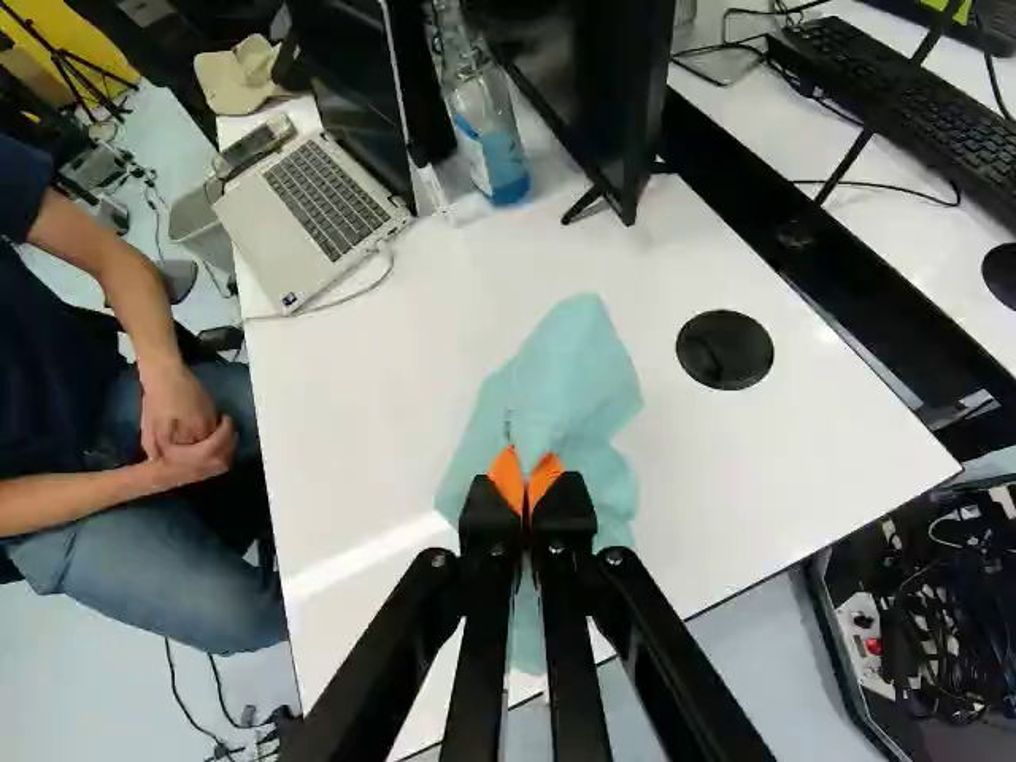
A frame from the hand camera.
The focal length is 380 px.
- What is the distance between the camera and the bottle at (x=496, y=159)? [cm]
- 44.8 cm
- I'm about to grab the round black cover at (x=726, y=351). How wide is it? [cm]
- 9.4 cm
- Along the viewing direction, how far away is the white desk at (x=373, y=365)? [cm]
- 45.2 cm
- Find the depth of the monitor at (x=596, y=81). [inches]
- 13.3 in
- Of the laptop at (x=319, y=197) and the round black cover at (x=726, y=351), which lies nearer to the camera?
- The round black cover
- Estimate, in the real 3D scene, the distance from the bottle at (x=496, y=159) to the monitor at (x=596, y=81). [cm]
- 14.6 cm
